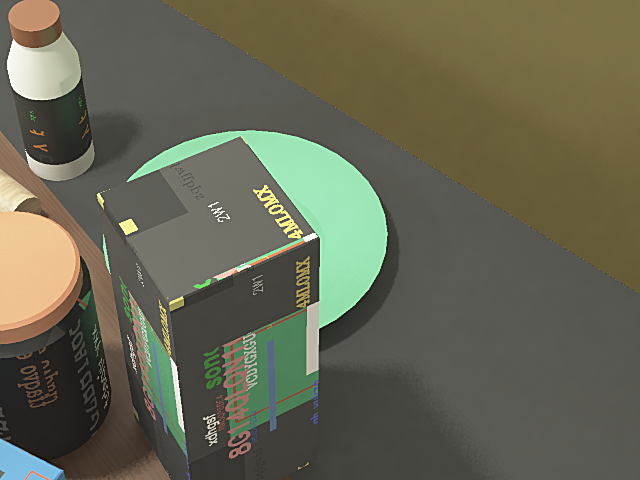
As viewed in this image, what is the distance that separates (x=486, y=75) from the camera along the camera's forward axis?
112.0cm

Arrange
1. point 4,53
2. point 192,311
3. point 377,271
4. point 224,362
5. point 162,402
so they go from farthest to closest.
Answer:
point 4,53 → point 377,271 → point 162,402 → point 224,362 → point 192,311

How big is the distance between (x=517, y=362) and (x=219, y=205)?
25.5 cm

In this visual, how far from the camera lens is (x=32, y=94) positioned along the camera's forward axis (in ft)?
2.765

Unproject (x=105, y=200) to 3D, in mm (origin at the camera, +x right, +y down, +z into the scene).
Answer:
(-98, -18, 635)

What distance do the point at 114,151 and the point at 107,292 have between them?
119 millimetres

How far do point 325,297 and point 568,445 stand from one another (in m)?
0.165

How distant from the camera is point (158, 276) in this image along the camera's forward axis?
60.7 centimetres

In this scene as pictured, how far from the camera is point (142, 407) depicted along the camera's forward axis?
29.43 inches

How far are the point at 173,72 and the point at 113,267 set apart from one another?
0.325 m

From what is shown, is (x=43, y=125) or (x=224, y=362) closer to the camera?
(x=224, y=362)

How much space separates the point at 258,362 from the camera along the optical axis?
66.6cm

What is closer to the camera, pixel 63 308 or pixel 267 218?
pixel 267 218

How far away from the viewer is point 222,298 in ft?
2.017

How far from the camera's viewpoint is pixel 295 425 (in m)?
0.727

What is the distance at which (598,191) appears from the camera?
111.0cm

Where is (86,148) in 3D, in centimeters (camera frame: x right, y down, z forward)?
(-15.0, -5.9, 89.5)
